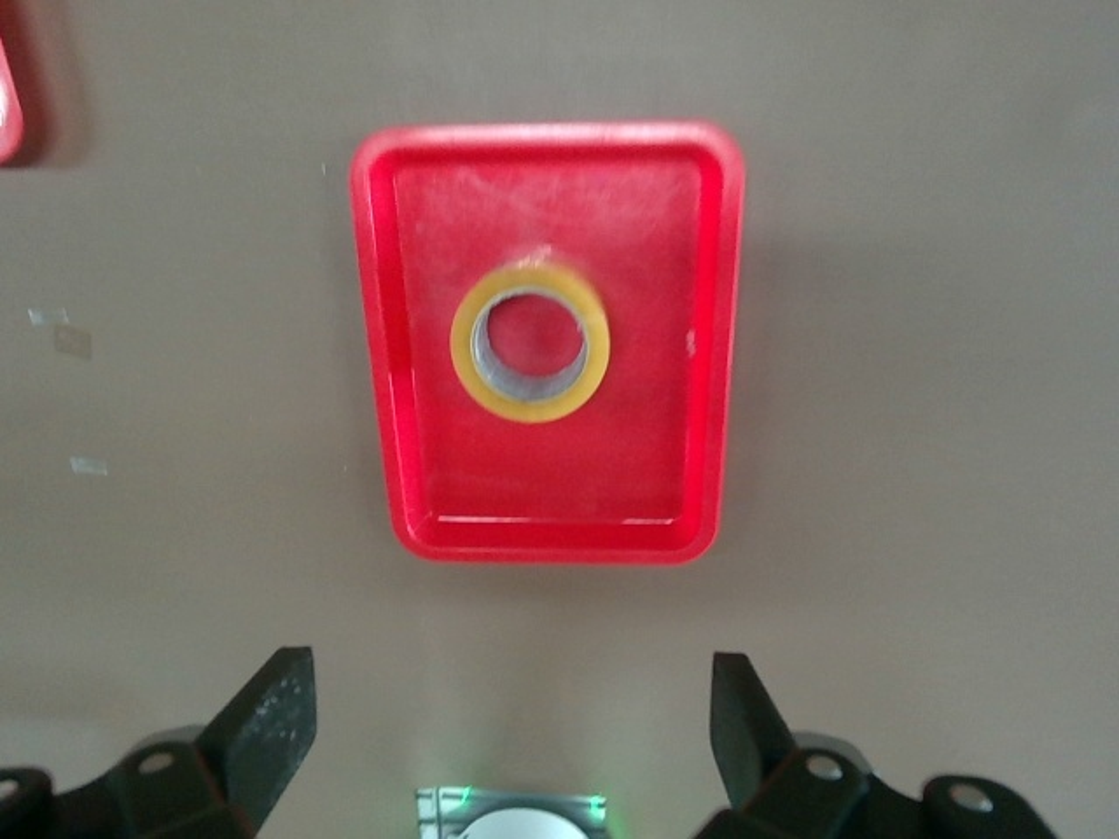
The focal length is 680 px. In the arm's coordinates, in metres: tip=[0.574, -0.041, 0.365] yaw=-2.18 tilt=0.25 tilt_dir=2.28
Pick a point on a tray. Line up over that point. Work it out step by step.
Tray: at (404, 352)
Where the gripper would land: (575, 326)
Offset right in the image ≈ -0.132 m
Offset up in the image ≈ -0.019 m
Image right, in the arm's axes = (cos(yaw), sin(yaw)) = (cos(-2.18), sin(-2.18)) = (-0.572, -0.820)
Image up, in the arm's axes = (-sin(yaw), cos(yaw)) = (0.820, -0.572)
Move = offset right · image right + offset up · image up = -0.132 · (-0.572, -0.820) + (-0.019) · (0.820, -0.572) = (0.060, 0.119) m
Goal = tip + move = (0.574, -0.041) + (0.060, 0.119) = (0.634, 0.078) m
Distance to move = √(0.060² + 0.119²) = 0.133 m
Lined up already (within 0.02 m)? 0.133 ≥ 0.02, so no
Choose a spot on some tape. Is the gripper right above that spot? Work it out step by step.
Tape: at (528, 345)
Where the gripper would land: (575, 326)
Offset right in the image ≈ -0.036 m
Offset up in the image ≈ -0.015 m
Image right, in the arm's axes = (cos(yaw), sin(yaw)) = (cos(-2.18), sin(-2.18)) = (-0.572, -0.820)
Image up, in the arm's axes = (-sin(yaw), cos(yaw)) = (0.820, -0.572)
Move = offset right · image right + offset up · image up = -0.036 · (-0.572, -0.820) + (-0.015) · (0.820, -0.572) = (0.008, 0.038) m
Goal = tip + move = (0.574, -0.041) + (0.008, 0.038) = (0.582, -0.003) m
Distance to move = √(0.008² + 0.038²) = 0.039 m
Lined up (within 0.02 m)? 0.039 ≥ 0.02, so no
